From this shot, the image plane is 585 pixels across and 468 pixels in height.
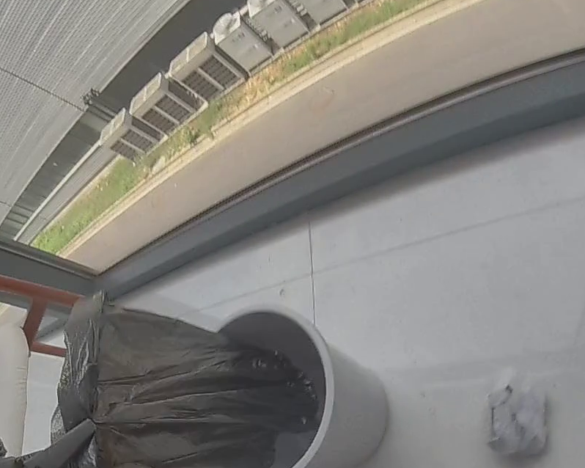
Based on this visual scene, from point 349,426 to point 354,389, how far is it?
4.3 cm

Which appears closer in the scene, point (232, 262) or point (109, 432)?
point (109, 432)

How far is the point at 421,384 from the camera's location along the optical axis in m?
0.542

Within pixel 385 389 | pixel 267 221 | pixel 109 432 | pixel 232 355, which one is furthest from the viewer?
pixel 267 221

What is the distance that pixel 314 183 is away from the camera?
30.35 inches

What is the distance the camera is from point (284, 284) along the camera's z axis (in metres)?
0.766

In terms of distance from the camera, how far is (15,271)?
910 mm

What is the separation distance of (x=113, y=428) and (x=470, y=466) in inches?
18.23

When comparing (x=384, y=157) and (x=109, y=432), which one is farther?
(x=384, y=157)

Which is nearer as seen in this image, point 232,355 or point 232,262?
point 232,355

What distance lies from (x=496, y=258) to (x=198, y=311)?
0.631 m

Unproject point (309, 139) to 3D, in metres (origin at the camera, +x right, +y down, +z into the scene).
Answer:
(0.036, -0.181, 0.774)

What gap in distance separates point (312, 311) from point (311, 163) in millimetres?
291

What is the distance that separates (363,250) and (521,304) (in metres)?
0.281

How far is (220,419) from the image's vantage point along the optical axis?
334 millimetres

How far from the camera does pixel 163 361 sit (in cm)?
33.1

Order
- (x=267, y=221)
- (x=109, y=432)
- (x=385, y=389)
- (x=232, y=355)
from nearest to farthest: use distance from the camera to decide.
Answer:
(x=109, y=432), (x=232, y=355), (x=385, y=389), (x=267, y=221)

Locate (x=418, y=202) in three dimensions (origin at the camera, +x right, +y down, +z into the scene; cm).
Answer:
(21.7, -6.1, 69.2)

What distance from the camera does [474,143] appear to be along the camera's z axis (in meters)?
0.651

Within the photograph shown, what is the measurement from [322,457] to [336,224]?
0.475 m

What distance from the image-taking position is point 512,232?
1.885 feet

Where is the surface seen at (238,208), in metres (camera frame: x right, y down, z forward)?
(-0.118, -0.058, 0.870)

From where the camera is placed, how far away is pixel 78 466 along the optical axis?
9.25 inches
